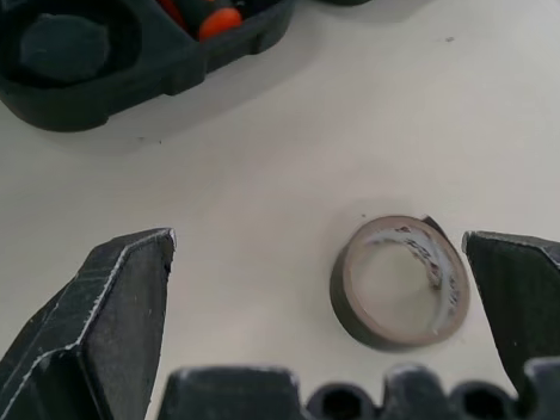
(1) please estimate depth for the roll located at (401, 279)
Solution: Depth: 184 mm.
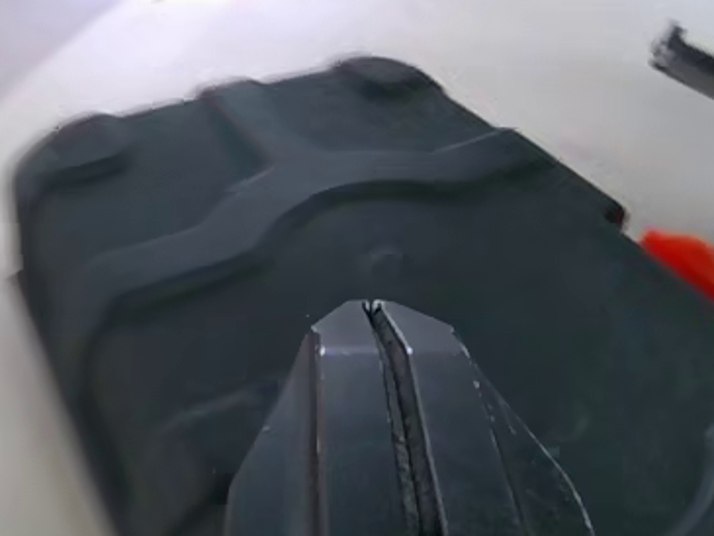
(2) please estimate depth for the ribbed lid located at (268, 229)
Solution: Depth: 194 mm.
